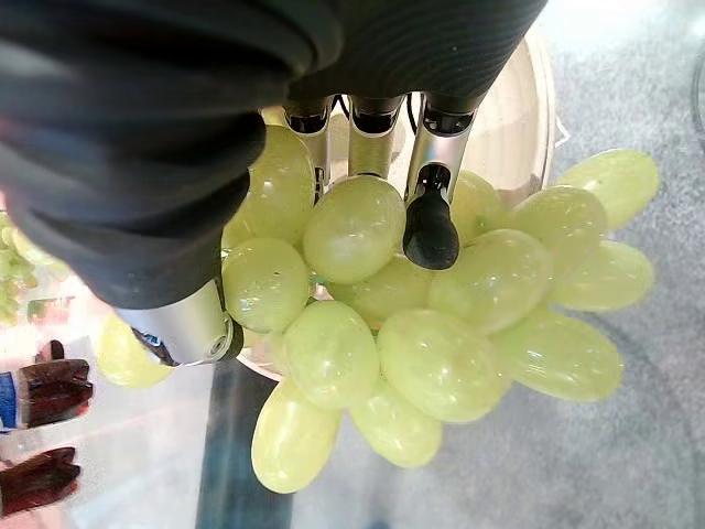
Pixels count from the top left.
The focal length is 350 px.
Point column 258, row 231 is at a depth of 10.2 centimeters.
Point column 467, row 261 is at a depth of 10.1 centimeters.
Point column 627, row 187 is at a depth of 11.5 centimeters.
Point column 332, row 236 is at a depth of 9.0 centimeters.
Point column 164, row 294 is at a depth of 6.5 centimeters.
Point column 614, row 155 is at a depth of 12.0 centimeters.
